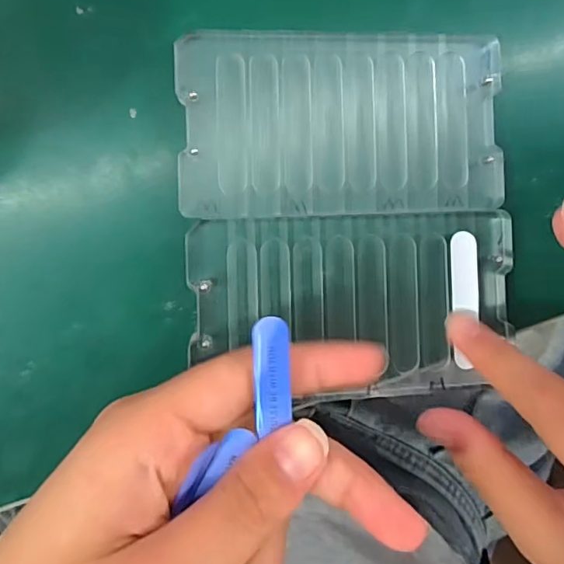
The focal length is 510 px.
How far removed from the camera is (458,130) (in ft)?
0.612

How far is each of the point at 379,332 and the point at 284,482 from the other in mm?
72

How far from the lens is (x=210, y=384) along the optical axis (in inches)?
5.90

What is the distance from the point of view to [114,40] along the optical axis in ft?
0.589

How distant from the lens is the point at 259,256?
0.188 meters

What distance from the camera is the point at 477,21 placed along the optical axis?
0.192 meters

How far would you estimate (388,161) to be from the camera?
0.609 ft

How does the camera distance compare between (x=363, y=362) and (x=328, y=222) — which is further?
(x=328, y=222)

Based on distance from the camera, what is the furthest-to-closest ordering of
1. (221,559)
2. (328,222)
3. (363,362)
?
(328,222)
(363,362)
(221,559)

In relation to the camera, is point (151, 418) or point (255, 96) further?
point (255, 96)

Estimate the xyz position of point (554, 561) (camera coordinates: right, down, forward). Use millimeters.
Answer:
(89, 88, 182)

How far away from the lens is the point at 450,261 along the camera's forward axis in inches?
7.64

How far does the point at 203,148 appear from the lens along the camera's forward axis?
0.179m

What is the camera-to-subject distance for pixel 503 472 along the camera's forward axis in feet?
0.599

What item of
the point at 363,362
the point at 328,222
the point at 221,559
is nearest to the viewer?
the point at 221,559

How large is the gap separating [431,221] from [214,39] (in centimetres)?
10.6

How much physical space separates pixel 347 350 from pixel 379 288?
0.132 ft

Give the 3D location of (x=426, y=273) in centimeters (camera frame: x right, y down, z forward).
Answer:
(5.5, -0.4, 19.4)

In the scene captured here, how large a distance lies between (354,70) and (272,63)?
0.031 metres

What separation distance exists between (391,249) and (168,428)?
10.0 cm

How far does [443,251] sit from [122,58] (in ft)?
0.467

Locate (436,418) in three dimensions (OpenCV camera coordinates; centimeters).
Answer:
(5.5, 4.6, 18.8)

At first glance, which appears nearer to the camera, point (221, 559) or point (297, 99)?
point (221, 559)
